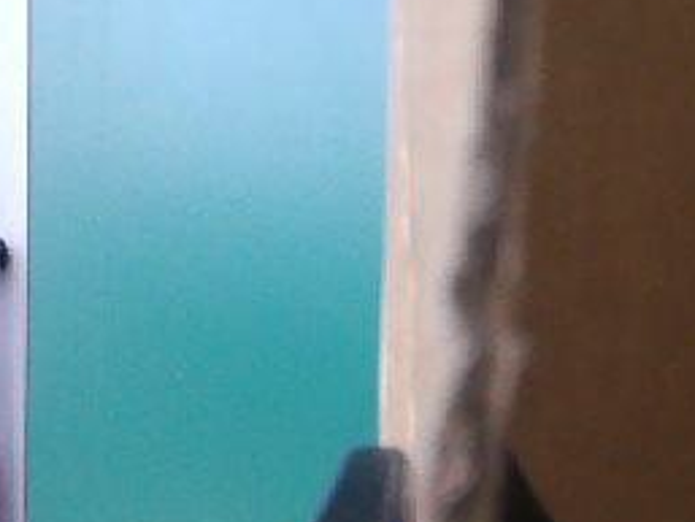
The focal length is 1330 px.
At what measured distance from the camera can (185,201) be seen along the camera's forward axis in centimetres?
50.3

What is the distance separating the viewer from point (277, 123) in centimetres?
46.1

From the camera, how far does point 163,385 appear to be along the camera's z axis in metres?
0.521

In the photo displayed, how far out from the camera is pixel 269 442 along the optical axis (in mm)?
478

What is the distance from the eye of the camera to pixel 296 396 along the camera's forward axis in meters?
0.467

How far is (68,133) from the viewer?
554 millimetres

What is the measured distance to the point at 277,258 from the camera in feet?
1.534
